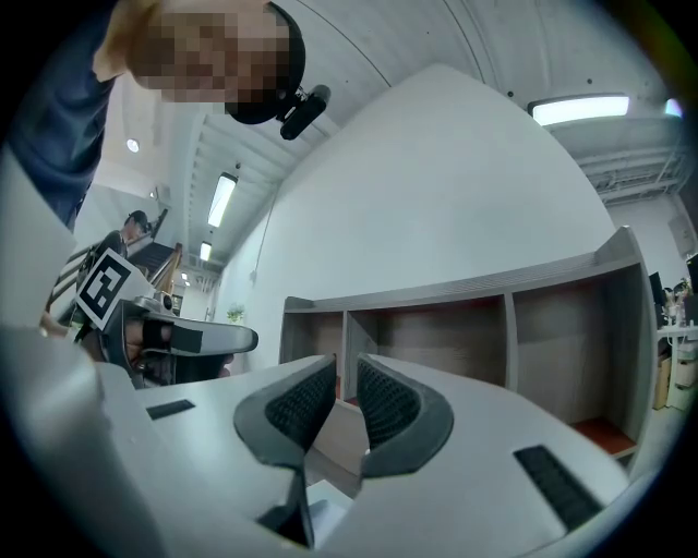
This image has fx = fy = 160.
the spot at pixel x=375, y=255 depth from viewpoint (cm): 52.4
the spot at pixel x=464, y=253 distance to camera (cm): 34.1
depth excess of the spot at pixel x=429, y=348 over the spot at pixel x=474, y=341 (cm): 6.2
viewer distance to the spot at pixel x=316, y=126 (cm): 117.5
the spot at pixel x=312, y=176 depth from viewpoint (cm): 112.5
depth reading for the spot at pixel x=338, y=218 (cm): 72.1
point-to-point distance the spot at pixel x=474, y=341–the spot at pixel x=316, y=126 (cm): 181.8
